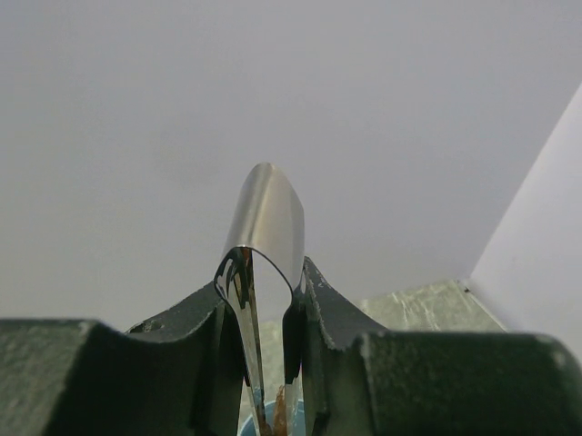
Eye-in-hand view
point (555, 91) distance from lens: 56 centimeters.
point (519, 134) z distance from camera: 59 centimeters.
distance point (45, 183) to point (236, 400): 36 centimeters.
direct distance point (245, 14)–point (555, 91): 51 centimeters.
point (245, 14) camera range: 34 centimeters.
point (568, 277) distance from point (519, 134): 26 centimeters.
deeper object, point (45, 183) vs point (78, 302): Point (78, 302).
